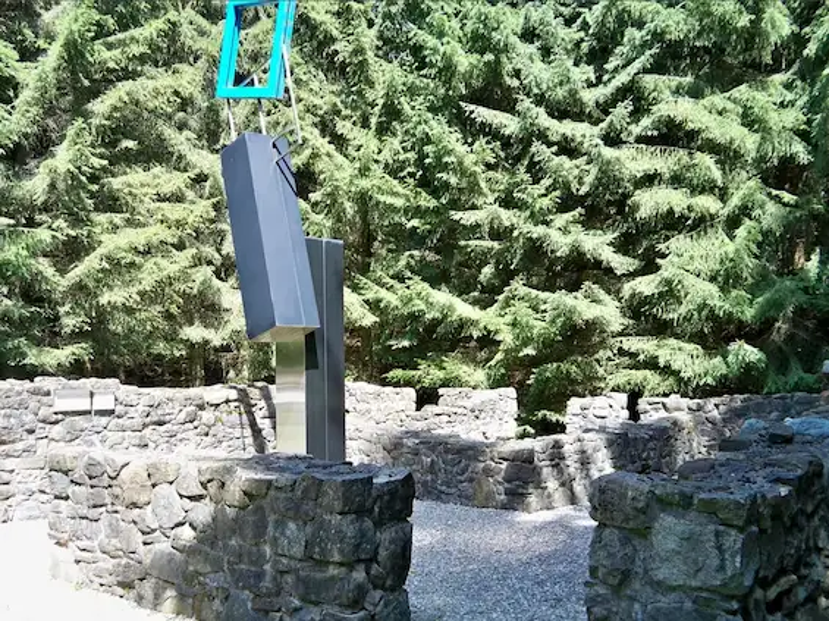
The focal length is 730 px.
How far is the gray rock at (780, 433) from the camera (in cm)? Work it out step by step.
Edges: (767, 434), (794, 434)
Real span ~ 15.5 cm
Apparent span = 794 - 767 = 27 px
Distance from the camera = focal length * real span / apparent span = 730 * 15.5 / 27 = 419.1 cm
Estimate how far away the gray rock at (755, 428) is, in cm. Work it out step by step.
Edges: (739, 428), (767, 427)
Real span ~ 20.6 cm
Apparent span = sqrt((767 - 739)**2 + (428 - 427)**2) = 28 px
Distance from the camera = focal length * real span / apparent span = 730 * 20.6 / 28 = 537.1 cm
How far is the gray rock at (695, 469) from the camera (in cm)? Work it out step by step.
Edges: (676, 473), (714, 463)
Real span ~ 18.2 cm
Apparent span = sqrt((714 - 676)**2 + (473 - 463)**2) = 39 px
Distance from the camera = focal length * real span / apparent span = 730 * 18.2 / 39 = 340.7 cm
